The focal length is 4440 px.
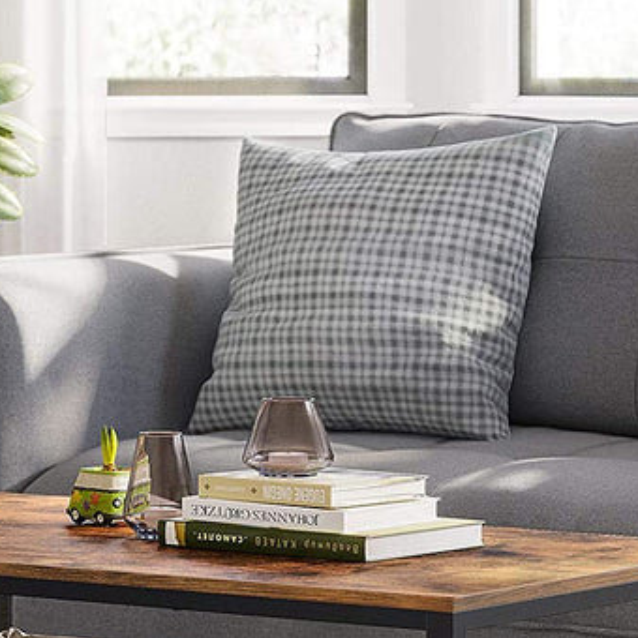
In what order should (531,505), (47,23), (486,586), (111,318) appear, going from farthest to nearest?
(47,23) > (111,318) > (531,505) > (486,586)

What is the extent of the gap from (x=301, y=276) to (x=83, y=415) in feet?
1.43

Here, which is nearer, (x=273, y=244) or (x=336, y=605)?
(x=336, y=605)

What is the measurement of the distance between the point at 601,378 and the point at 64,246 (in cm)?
176

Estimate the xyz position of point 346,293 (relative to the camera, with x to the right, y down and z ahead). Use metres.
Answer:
(0.04, -0.04, 6.94)

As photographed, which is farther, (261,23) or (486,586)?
(261,23)

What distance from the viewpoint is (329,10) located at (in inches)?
354

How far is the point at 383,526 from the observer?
15.0 ft

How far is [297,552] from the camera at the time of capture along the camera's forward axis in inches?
180

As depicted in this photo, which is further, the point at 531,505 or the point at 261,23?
the point at 261,23

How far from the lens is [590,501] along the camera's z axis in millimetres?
5801

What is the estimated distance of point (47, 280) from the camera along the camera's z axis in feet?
22.4

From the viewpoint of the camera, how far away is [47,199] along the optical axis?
840 cm

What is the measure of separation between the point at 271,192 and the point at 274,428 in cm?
257

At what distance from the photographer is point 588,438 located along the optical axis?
6774mm

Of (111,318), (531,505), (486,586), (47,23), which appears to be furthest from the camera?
(47,23)

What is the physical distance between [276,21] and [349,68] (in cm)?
18

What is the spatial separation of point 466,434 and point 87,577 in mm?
2371

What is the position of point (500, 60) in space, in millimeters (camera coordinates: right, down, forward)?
(362, -516, 8895)

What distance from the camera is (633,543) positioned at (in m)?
4.76

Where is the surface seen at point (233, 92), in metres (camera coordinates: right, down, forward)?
(-0.17, -0.46, 8.95)

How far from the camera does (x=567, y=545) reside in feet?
15.5

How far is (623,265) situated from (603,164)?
0.23 m
